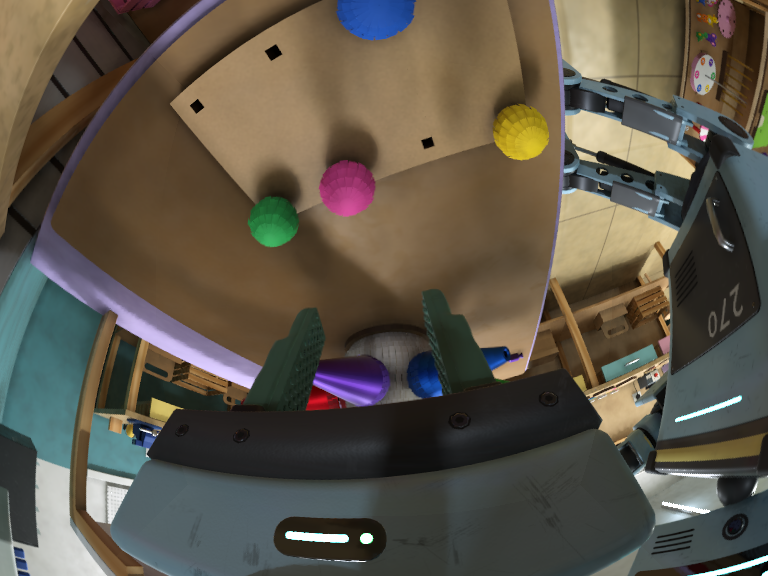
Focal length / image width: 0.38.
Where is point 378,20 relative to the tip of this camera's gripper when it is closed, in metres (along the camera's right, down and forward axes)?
(0.004, -0.120, -0.072)

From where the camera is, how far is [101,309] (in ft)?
0.980

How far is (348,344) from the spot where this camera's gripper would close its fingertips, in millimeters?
261

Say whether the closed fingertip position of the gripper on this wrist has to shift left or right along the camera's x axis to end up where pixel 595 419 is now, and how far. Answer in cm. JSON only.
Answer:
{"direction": "right", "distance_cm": 5.0}

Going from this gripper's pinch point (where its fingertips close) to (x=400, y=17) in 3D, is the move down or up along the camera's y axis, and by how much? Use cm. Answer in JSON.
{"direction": "up", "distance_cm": 12.3}

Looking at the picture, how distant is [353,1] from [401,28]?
2.5 centimetres

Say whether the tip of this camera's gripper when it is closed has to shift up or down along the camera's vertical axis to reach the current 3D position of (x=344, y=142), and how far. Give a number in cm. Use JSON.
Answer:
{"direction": "up", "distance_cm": 10.2}

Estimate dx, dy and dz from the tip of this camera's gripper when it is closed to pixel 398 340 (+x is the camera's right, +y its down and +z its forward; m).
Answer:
(0.025, 0.051, 0.208)

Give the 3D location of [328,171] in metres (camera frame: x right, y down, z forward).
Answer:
(-0.032, -0.067, 0.157)

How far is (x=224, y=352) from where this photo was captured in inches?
17.14

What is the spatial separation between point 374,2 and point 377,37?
1.9 centimetres

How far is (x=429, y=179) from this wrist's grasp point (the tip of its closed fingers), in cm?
11.5

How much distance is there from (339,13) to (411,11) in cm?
3.0

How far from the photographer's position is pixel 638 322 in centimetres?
159.0

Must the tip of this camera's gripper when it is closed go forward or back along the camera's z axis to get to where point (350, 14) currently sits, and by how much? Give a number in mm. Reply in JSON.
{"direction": "back", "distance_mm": 73}

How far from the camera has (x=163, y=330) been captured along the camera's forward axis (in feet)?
1.187

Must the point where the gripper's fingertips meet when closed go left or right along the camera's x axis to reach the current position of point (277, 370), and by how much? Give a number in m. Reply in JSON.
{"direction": "left", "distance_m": 0.033}

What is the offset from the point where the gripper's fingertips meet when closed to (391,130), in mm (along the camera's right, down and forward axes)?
(11, -107, 3)

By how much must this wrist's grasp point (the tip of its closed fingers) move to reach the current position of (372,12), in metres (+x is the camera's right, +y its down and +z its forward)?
(0.002, -0.121, -0.076)

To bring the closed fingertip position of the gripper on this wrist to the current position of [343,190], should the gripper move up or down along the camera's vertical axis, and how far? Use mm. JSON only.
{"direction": "up", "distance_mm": 68}
